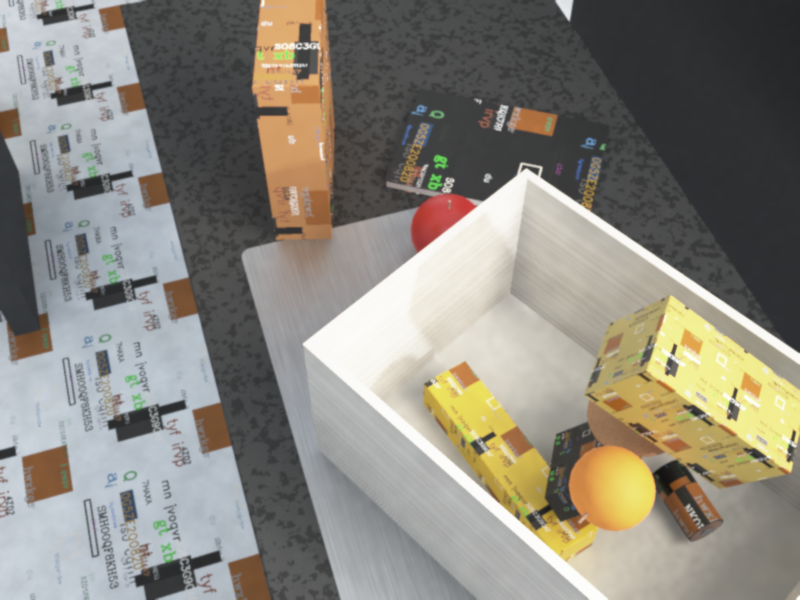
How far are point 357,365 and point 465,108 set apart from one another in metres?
0.427

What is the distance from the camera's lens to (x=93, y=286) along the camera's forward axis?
2.169 m

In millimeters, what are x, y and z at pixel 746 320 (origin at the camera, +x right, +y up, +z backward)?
(268, -16, -764)

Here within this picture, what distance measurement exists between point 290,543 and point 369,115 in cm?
52.4

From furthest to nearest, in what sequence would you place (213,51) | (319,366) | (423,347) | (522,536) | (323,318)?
(213,51) → (323,318) → (423,347) → (319,366) → (522,536)

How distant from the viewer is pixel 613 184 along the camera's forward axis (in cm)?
108.0

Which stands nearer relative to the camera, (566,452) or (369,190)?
(566,452)

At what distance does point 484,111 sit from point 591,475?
54.1 centimetres

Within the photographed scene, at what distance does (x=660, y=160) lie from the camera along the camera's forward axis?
1101 mm

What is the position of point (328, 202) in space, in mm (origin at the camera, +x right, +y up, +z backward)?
(-72, 98, -987)

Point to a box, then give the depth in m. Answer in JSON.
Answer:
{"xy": [502, 458], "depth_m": 0.837}

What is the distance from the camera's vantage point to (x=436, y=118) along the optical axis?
112.4cm

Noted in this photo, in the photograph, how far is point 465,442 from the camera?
0.856 meters

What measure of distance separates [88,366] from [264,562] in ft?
4.376

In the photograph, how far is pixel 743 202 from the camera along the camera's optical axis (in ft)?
3.944

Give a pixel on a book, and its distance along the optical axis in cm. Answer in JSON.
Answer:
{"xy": [493, 149], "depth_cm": 109.5}

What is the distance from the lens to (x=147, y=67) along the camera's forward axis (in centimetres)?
119.4

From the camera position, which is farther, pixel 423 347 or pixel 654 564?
pixel 423 347

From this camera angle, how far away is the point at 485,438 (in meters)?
0.849
